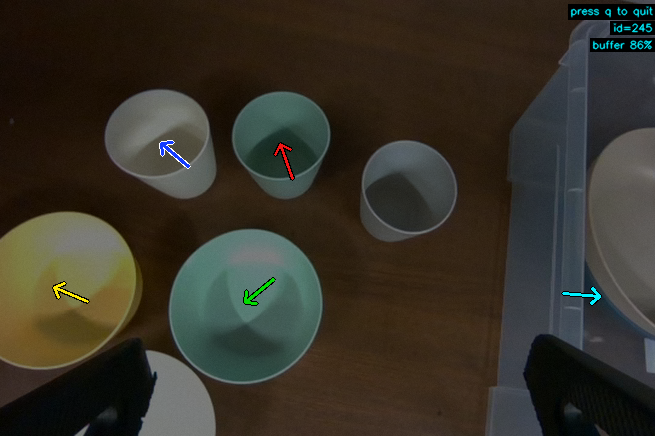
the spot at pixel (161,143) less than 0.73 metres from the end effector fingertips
Yes.

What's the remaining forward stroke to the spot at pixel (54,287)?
Roughly 0.209 metres.

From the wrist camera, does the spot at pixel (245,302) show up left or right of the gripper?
Left.

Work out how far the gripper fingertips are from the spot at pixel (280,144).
Roughly 0.316 metres.

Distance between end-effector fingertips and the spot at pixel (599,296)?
Roughly 0.331 metres.

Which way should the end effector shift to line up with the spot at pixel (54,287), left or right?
Left.

